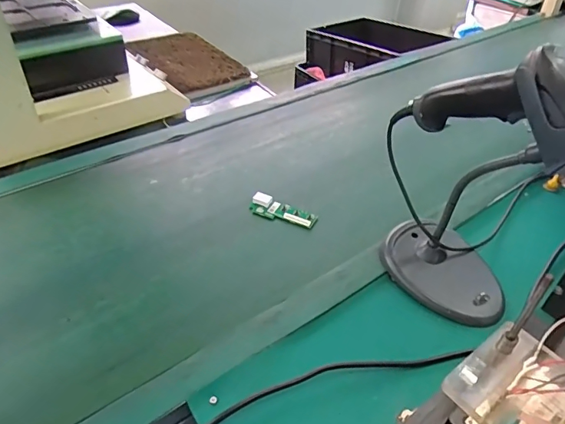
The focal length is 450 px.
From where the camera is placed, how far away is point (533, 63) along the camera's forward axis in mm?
378

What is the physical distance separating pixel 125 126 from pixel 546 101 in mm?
769

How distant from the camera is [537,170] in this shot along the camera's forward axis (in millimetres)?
777

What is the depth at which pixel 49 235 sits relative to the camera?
59.1cm

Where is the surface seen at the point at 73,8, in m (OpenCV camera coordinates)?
(-0.444, -0.433, 0.964)

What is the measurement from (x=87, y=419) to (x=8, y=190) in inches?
16.45

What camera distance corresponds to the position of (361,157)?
31.48 inches

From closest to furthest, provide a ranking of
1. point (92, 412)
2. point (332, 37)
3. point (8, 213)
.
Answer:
point (92, 412) < point (8, 213) < point (332, 37)

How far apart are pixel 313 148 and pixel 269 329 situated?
0.403m

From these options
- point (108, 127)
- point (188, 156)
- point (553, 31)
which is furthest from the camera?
point (553, 31)

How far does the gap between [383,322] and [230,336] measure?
0.586ft

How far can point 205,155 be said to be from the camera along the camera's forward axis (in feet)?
2.564

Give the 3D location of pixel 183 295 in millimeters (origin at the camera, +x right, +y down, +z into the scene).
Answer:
(-119, 100, 544)

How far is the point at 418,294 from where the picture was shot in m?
0.560

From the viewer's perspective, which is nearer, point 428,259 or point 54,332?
point 54,332

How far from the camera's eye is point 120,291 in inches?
21.59

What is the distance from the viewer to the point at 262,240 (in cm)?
63.8

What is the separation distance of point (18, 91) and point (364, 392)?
27.55 inches

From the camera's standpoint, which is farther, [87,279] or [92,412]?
[87,279]

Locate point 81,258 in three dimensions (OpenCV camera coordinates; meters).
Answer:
(-0.258, 0.060, 0.584)

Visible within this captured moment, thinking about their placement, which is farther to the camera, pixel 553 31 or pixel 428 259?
pixel 553 31

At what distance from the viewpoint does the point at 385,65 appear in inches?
45.69
